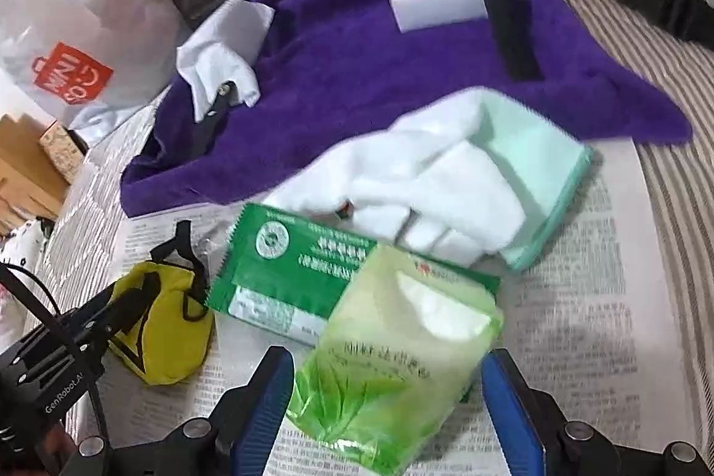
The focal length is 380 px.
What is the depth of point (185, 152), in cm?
27.4
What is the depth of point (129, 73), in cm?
33.6
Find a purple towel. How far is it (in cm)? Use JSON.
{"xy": [337, 70], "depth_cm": 26.1}
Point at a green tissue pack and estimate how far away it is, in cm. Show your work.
Location: (286, 270)
Edges: (270, 330), (311, 221)
Size in pixels = √((311 − 270)² + (330 − 221)²) = 116 px
True size ≈ 5.2 cm
Depth = focal length × true size ÷ size in pixels = 380 × 5.2 ÷ 116 = 17.0 cm
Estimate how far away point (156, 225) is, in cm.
25.4
